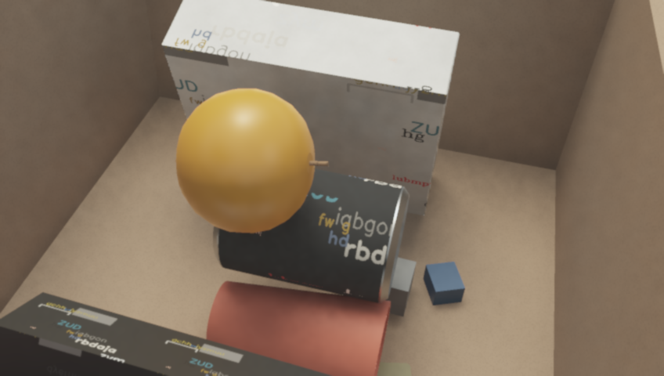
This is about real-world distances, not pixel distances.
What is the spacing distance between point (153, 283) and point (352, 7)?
27.1cm

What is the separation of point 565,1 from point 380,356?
0.30 meters

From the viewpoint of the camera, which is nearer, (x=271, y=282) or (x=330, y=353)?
(x=330, y=353)

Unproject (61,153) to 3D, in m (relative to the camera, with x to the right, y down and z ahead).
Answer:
(-0.205, -0.026, 0.533)

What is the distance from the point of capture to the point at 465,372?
1.565 feet

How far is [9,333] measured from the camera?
0.866 feet

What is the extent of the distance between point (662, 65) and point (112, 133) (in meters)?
0.44

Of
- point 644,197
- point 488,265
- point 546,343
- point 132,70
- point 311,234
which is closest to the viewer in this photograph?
point 644,197

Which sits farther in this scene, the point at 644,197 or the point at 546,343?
the point at 546,343

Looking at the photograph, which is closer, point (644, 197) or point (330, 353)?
point (644, 197)

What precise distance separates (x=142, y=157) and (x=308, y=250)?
0.886ft

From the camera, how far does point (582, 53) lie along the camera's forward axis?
0.56m

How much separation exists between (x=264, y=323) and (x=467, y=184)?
0.856ft

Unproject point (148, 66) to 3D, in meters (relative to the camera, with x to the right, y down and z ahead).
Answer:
(-0.171, -0.112, 0.653)

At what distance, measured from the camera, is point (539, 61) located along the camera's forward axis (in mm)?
570

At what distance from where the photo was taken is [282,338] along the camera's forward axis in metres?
0.43

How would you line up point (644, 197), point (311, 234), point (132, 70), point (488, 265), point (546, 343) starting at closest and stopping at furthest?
point (644, 197) → point (311, 234) → point (546, 343) → point (488, 265) → point (132, 70)

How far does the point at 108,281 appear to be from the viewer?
52.0 centimetres

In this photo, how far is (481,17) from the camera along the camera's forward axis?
1.826 ft

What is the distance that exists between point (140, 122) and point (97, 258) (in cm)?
16.9

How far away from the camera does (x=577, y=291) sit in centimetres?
45.7

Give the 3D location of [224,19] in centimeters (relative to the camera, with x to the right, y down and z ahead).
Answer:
(-7.5, -11.7, 48.7)

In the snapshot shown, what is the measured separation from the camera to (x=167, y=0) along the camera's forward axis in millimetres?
615
